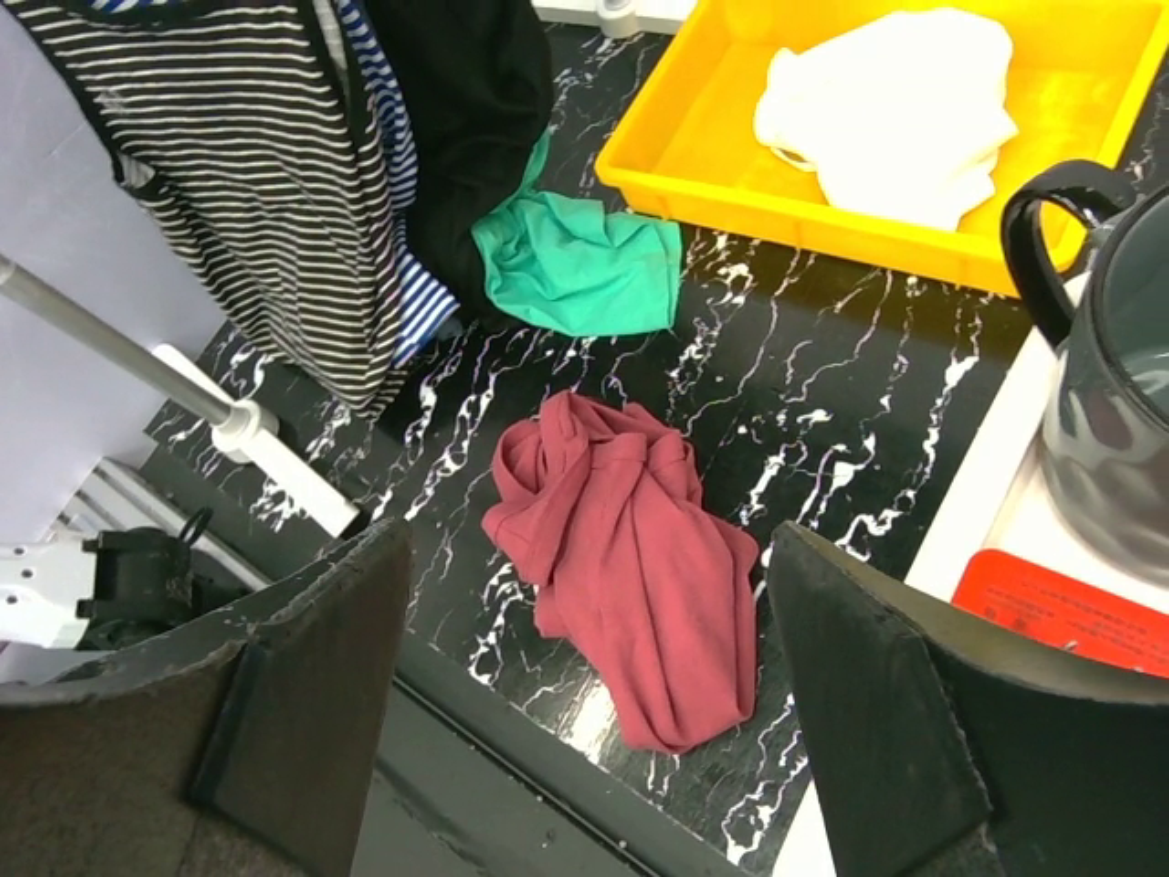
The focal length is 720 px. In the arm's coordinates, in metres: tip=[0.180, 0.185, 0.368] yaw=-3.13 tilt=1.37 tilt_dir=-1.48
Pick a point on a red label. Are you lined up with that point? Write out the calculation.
Red label: at (1049, 607)
Where the gripper would land, going straight down: (789, 723)
Gap right in the picture ≈ 0.094 m
Gap up in the picture ≈ -0.009 m (measured parallel to the ground, though from here the point appears above the landing spot)
Picture right, in the arm's axes = (cos(yaw), sin(yaw)) = (cos(-3.13), sin(-3.13)) = (-1.000, -0.012)
Picture up, in the arm's axes = (-sin(yaw), cos(yaw)) = (0.012, -1.000)
Move = gap right × picture right + gap up × picture up = 0.094 × (-1.000, -0.012) + (-0.009) × (0.012, -1.000) = (-0.094, 0.008) m
Goal = tip + move = (0.180, 0.185) + (-0.094, 0.008) = (0.086, 0.193) m
Distance to move = √((-0.094)² + 0.008²) = 0.094 m
Lined up (within 0.02 m)? 0.094 ≥ 0.02, so no
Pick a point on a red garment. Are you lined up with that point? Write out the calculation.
Red garment: at (598, 521)
Where the gripper would land, going straight down: (789, 723)
Gap right in the picture ≈ -0.103 m
Gap up in the picture ≈ 0.126 m
Picture right, in the arm's axes = (cos(yaw), sin(yaw)) = (cos(-3.13), sin(-3.13)) = (-1.000, -0.012)
Picture up, in the arm's axes = (-sin(yaw), cos(yaw)) = (0.012, -1.000)
Move = gap right × picture right + gap up × picture up = -0.103 × (-1.000, -0.012) + 0.126 × (0.012, -1.000) = (0.105, -0.125) m
Goal = tip + move = (0.180, 0.185) + (0.105, -0.125) = (0.285, 0.060) m
Distance to move = √(0.105² + (-0.125)²) = 0.163 m
Lined up (within 0.02 m)? 0.163 ≥ 0.02, so no
